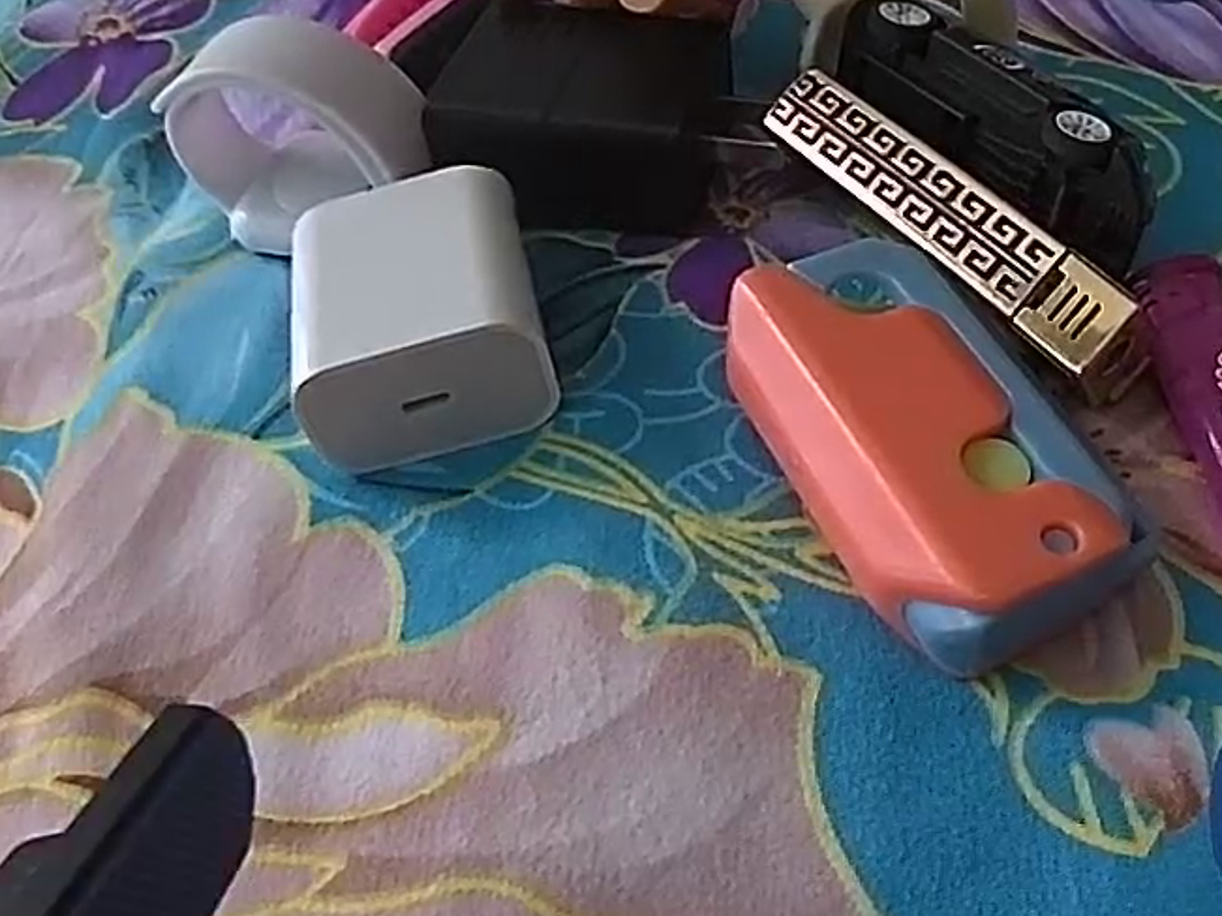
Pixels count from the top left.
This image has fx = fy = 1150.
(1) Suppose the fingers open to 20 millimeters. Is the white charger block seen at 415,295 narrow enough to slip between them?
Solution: Nope.
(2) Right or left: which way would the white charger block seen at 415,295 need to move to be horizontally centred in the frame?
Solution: Right.
